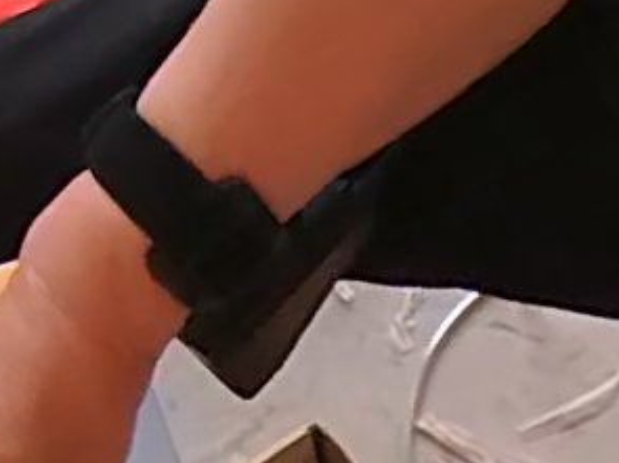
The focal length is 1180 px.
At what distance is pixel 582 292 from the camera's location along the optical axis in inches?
17.43

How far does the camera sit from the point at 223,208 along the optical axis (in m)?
0.325

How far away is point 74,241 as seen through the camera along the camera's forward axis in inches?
12.71

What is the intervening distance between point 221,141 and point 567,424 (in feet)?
2.018

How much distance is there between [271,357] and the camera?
0.368m

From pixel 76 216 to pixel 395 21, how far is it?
0.334 feet

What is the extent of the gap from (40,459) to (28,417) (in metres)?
0.012

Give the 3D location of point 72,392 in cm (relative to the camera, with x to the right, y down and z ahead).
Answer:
(-6.4, 4.4, 31.6)

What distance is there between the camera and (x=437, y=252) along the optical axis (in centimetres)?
43.0

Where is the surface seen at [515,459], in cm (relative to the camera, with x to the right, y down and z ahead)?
(13.6, 15.5, 86.5)

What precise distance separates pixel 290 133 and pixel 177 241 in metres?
0.043

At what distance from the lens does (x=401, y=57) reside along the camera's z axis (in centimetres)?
31.7

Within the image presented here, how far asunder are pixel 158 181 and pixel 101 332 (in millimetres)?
47

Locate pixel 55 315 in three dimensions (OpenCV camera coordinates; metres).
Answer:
(-0.069, 0.023, 0.318)

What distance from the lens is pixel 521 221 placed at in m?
0.428

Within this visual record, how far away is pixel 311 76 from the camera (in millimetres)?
312

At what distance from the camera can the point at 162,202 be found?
0.331 m
